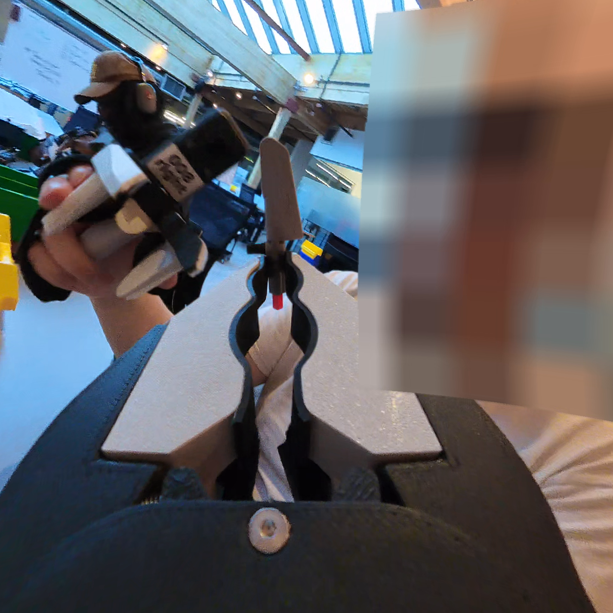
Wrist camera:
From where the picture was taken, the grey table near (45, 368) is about 0.450 meters away.
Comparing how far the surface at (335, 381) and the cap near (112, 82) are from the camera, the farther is the cap near (112, 82).
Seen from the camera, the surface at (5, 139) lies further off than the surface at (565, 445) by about 0.788 meters.
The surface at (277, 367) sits 0.531 meters from the camera.
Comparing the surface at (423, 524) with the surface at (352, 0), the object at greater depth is the surface at (352, 0).
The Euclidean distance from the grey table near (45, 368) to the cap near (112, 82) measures 0.385 meters.
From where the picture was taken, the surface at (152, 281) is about 0.192 meters away.
